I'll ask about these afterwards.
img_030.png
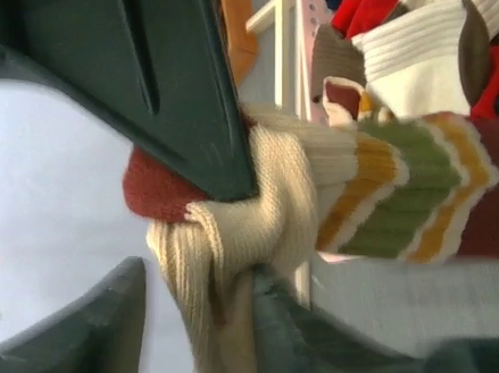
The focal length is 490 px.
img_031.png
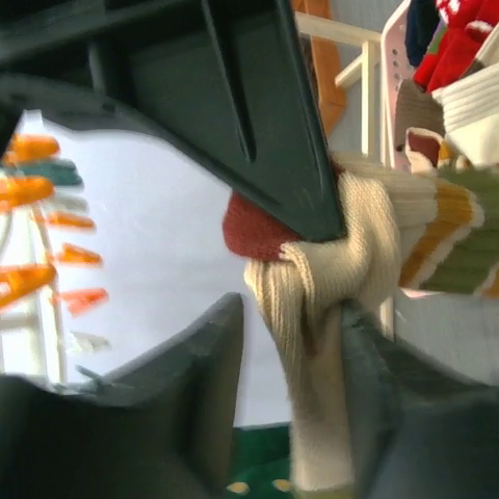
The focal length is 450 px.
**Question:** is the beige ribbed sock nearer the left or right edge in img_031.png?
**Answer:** right

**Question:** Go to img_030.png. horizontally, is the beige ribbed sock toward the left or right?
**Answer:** right

